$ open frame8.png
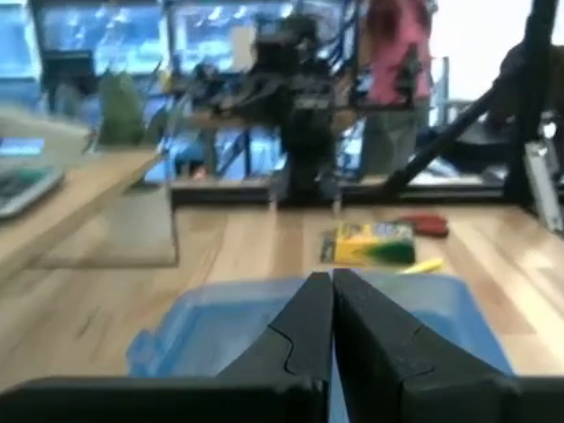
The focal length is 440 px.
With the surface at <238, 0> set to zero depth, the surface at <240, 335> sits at -323.3 cm.
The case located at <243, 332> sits 42.3 cm from the camera.
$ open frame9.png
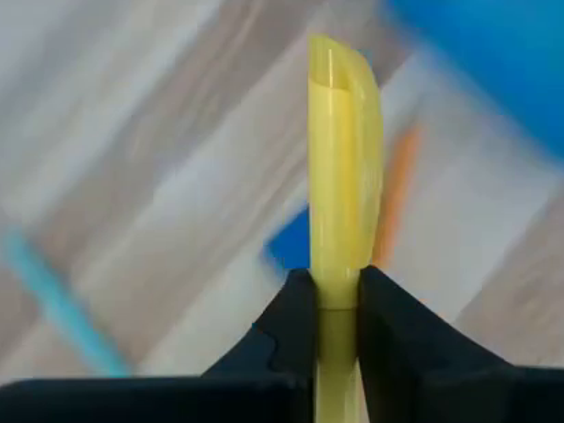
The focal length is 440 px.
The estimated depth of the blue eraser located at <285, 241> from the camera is 18.8 cm.
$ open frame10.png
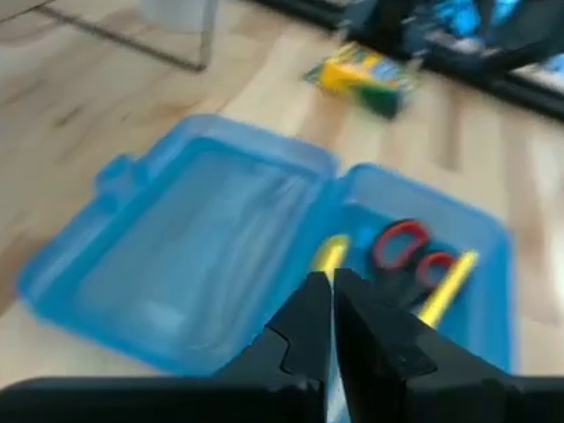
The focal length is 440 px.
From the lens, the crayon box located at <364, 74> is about 49.0 cm away.
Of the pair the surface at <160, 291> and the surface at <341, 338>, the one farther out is the surface at <160, 291>.
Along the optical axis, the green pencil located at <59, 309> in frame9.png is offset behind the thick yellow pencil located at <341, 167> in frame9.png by 9.3 cm.
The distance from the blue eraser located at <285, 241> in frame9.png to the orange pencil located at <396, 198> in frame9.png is 5.2 cm.
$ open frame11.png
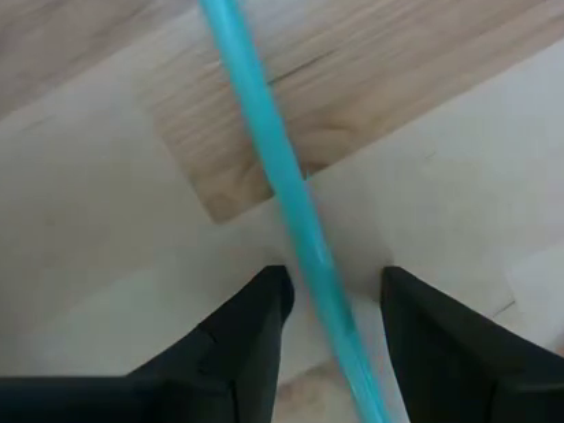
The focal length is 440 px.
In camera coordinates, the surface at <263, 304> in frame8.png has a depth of 45.6 cm.
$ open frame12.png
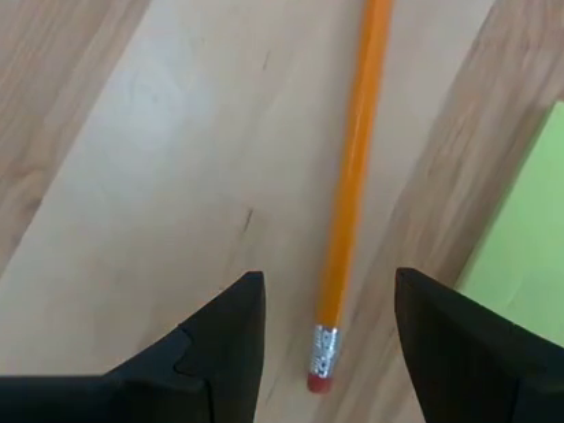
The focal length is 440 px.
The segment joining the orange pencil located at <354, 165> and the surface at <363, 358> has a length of 5.7 cm.
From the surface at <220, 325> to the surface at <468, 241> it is 8.8 cm.
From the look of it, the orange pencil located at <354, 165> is 12.6 cm from the camera.
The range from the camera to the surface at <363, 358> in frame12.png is 13.1 cm.
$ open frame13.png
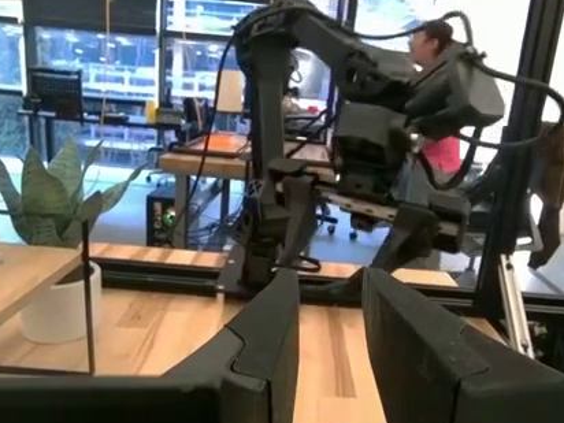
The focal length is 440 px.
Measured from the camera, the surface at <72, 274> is 54.3 cm away.
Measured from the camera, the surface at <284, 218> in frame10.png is 35.0 cm away.
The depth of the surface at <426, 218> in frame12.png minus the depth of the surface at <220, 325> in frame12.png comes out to 5.7 cm.
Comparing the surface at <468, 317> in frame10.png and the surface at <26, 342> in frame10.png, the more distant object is the surface at <468, 317> in frame10.png.
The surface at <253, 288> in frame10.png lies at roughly 29.8 cm from the camera.
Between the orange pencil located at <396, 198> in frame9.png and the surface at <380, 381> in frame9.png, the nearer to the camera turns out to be the surface at <380, 381> in frame9.png.
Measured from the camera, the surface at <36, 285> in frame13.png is 36.5 cm away.
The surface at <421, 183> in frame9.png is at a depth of 19.4 cm.
